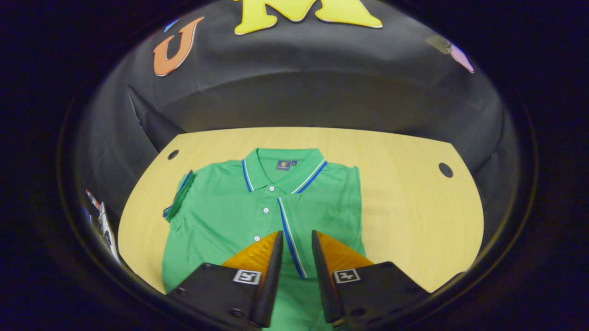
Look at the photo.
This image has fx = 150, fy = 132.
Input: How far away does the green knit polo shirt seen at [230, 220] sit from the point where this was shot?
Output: Somewhere near 22.0 cm.
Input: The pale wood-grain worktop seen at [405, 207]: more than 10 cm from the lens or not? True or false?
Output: true
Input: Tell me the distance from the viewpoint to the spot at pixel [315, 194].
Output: About 24.9 cm.
